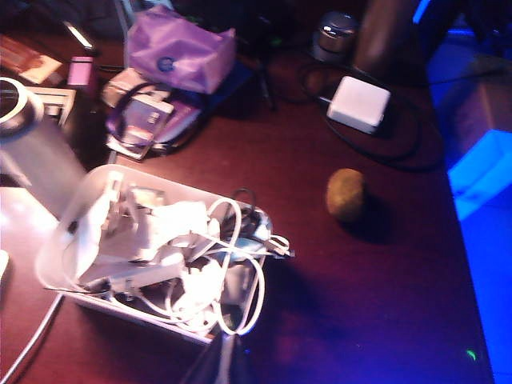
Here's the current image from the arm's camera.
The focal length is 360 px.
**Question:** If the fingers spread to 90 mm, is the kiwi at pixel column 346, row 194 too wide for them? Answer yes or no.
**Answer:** no

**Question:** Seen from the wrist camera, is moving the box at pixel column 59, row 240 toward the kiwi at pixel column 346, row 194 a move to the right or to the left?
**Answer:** right

